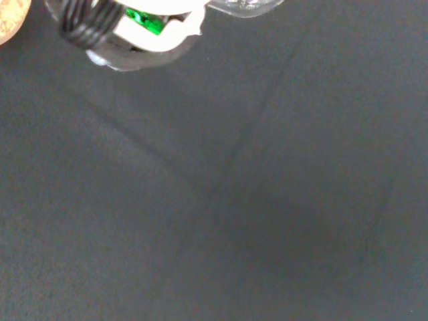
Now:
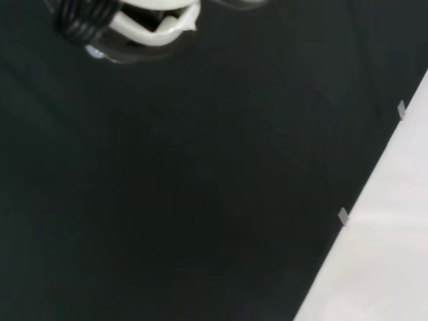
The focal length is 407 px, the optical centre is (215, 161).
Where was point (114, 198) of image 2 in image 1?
[214, 229]
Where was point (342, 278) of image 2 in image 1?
out of view
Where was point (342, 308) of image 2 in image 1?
out of view
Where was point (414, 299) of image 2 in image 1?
out of view
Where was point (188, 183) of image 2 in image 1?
[292, 205]
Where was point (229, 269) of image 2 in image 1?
[361, 300]
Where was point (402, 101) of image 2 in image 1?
out of view
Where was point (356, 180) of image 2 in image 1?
out of view
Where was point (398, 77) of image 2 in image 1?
out of view
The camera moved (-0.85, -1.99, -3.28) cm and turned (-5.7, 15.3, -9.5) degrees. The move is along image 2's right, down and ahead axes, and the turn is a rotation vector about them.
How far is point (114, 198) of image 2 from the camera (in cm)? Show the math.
Match in image 1: (214, 229)
Lens distortion: small
Corrected for the turn = (214, 229) rotated by (5.7, -15.3, 9.5) degrees = (95, 179)
Parallax in x = 95 - 114 = -19 px
Pixels from centre = 95 - 215 = -120 px
Depth = (focal length * move right - pixels from centre * move ahead) / parallax = (407 * (-0.85) - (-120) * (-3.28)) / (-19) = (-345.95 - 393.6) / (-19) = -739.55 / (-19) = 38.9 cm
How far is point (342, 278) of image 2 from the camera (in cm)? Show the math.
Match in image 1: out of view, so can't triangulate
Depth ~ 72.7 cm
